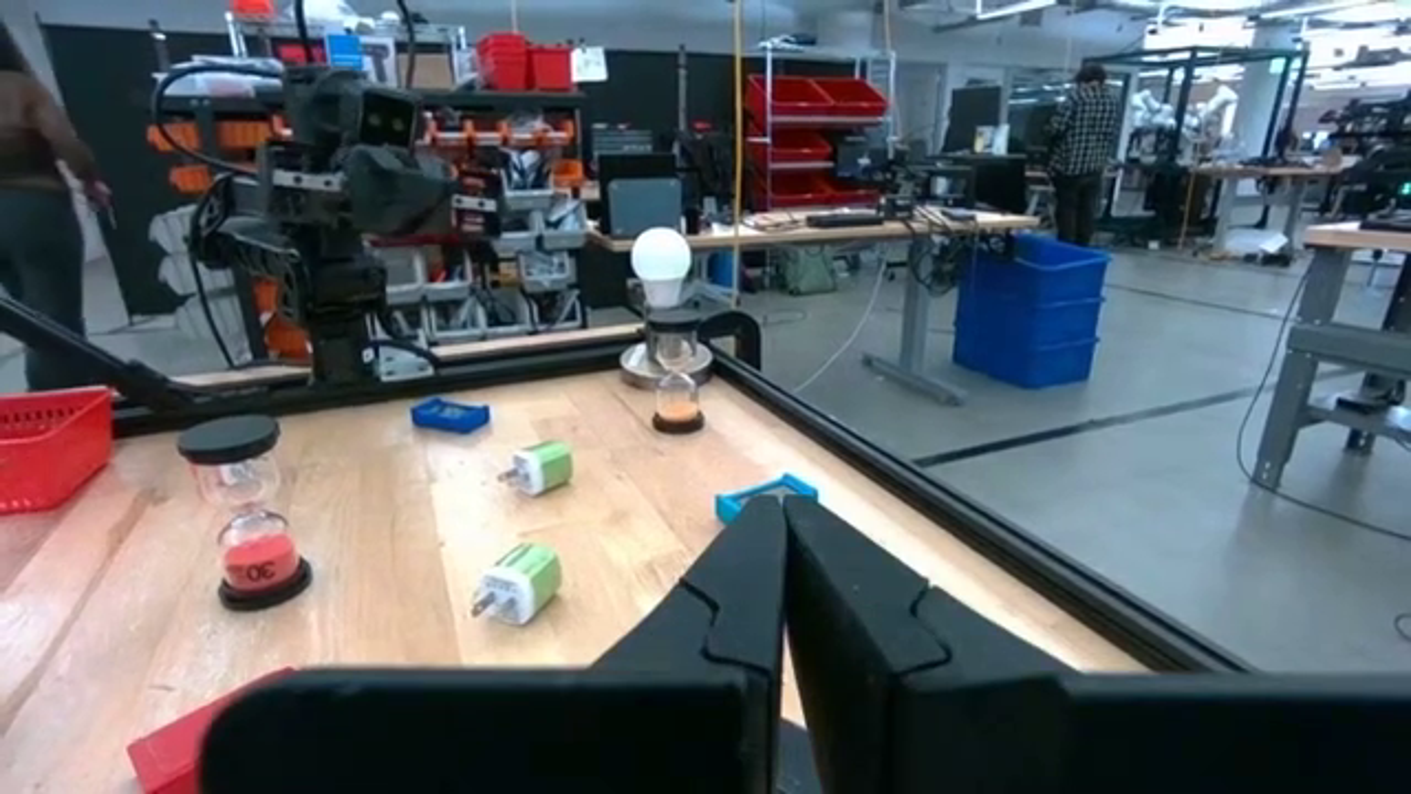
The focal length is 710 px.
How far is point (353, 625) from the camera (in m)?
0.38
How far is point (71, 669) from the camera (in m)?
0.35
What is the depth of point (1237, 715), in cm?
3.4
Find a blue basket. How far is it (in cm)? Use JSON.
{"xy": [1054, 272], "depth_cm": 302.0}
